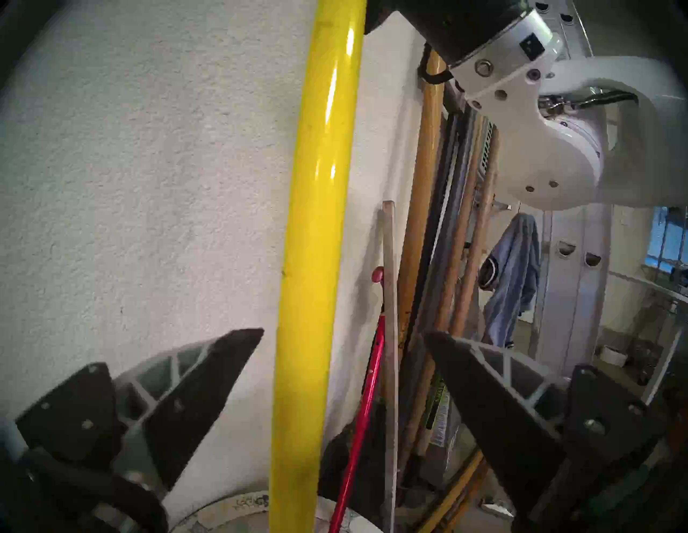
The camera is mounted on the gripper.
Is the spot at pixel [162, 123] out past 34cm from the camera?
no
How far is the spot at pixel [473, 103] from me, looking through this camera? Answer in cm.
about 16.8cm
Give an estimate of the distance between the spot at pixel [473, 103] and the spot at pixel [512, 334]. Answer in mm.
about 1113mm
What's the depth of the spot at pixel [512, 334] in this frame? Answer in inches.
about 39.7in
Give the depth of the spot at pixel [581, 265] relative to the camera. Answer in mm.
about 489mm
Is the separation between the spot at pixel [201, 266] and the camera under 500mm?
yes
